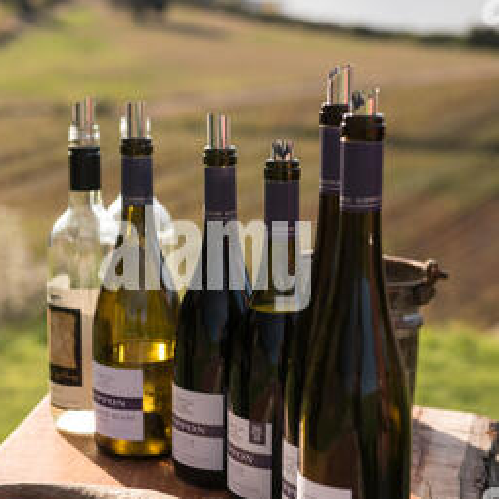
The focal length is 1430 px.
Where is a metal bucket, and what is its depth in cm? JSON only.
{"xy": [408, 304], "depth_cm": 117.8}
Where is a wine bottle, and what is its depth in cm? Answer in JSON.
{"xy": [357, 413], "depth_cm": 91.6}
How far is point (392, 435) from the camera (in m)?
0.918
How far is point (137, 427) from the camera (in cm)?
114.8
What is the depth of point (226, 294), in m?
1.111
